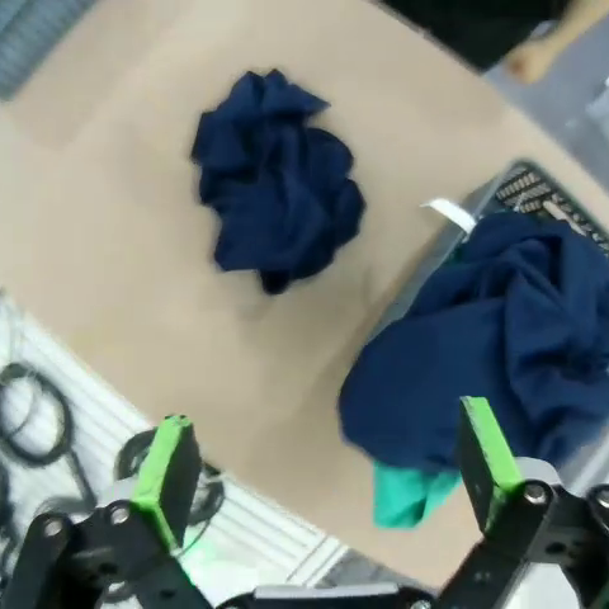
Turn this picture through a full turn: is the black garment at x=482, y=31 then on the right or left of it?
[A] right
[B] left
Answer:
[A] right
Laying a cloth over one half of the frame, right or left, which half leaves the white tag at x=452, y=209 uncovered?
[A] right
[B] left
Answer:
[B] left
